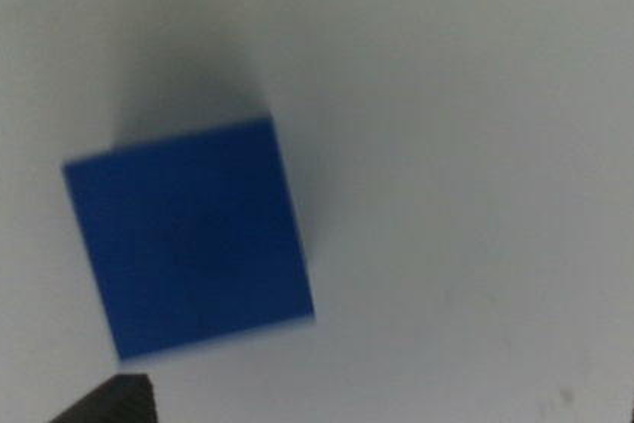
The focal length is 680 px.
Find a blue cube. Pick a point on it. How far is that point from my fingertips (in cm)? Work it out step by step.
Where the fingertips would meet: pixel (394, 415), depth: about 11.9 cm
Blue cube: pixel (181, 202), depth: about 15.9 cm
Ahead = object depth - fingertip depth = 15.9 - 11.9 = 4.0 cm
Right of the fingertips: about -4.8 cm
Down from the fingertips: about -4.0 cm
Total distance = sqrt(ahead^2 + right^2 + down^2) = sqrt(4.0^2 + (-4.8)^2 + (-4.0)^2) = 7.4 cm
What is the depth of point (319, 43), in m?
0.212
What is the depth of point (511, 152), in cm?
22.6
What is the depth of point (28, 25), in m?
0.200
